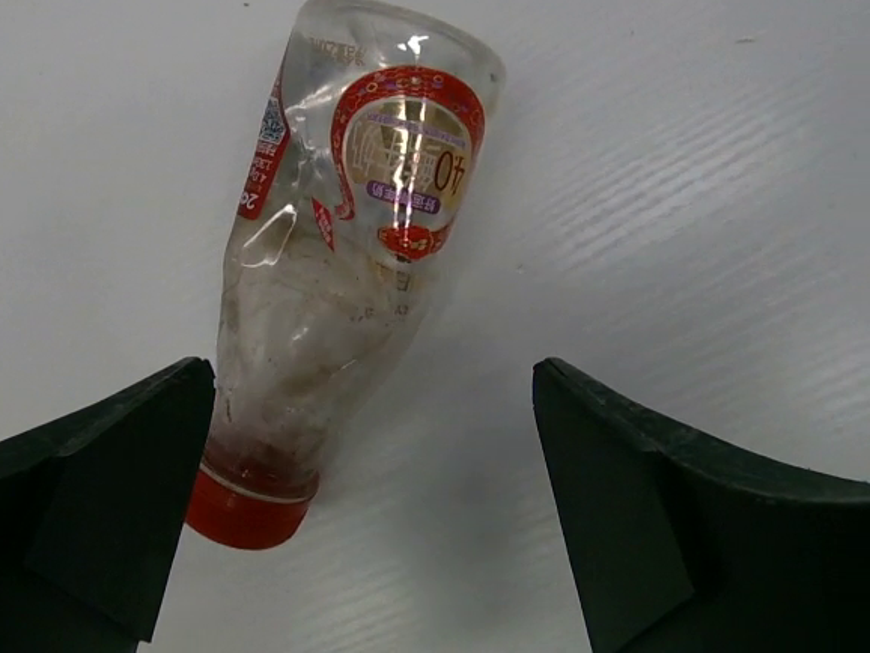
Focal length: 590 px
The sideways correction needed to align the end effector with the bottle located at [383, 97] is 0.4 centimetres right.
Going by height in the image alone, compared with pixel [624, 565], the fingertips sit higher.
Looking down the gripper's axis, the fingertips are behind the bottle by 3.6 centimetres.
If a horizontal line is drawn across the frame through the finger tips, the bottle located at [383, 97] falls above it.
